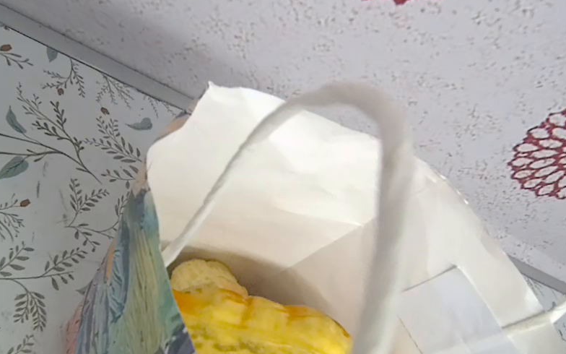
Comparing the spot at pixel (110, 122) and the spot at pixel (221, 148), the smaller distance from the camera belongs to the spot at pixel (221, 148).
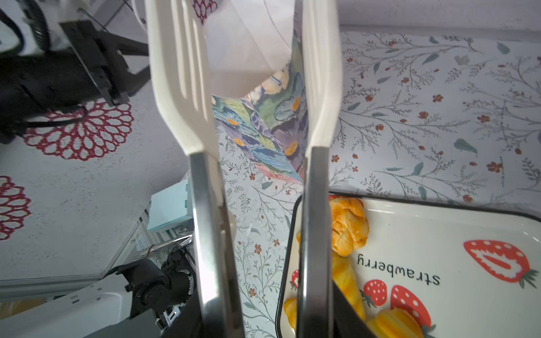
Comparing the spot at pixel (455, 276) and the spot at pixel (259, 323), the smaller distance from the camera belongs to the spot at pixel (455, 276).
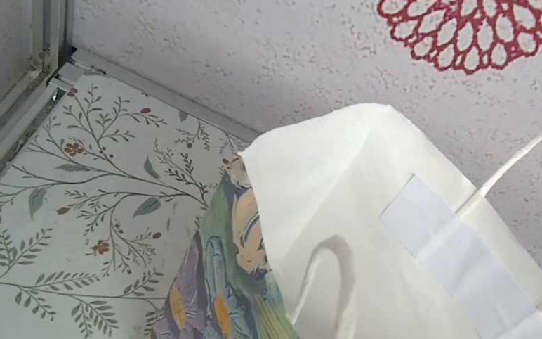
Comparing the spot at pixel (474, 309) and the spot at pixel (53, 129), the smaller distance from the camera belongs to the spot at pixel (474, 309).
